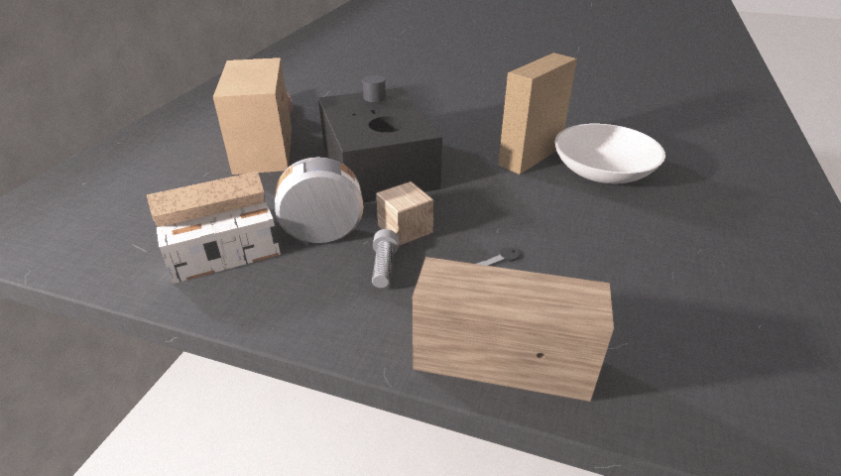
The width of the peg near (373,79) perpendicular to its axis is 2.8 centimetres.
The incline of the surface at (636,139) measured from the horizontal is 61°.
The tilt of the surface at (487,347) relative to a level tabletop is 90°.
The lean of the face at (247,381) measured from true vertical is 90°.
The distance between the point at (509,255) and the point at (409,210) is 10.9 centimetres.
